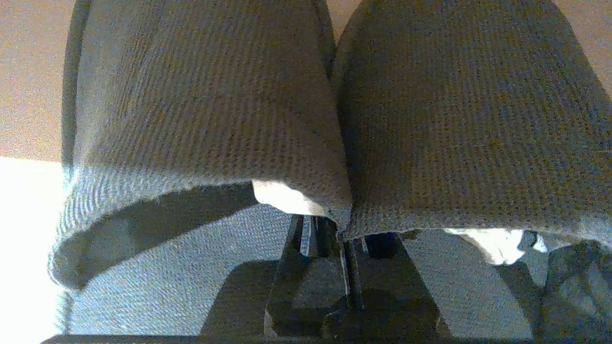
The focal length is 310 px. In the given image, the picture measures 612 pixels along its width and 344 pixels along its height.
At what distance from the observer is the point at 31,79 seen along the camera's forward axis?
5.25 inches

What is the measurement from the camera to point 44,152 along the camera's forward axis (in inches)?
5.04

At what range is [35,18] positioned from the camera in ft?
0.452

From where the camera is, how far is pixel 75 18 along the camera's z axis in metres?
0.136

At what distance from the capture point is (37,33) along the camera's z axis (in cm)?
13.6

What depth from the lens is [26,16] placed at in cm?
13.8

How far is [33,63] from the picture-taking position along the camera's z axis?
0.441ft

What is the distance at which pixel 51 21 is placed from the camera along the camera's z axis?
5.41 inches
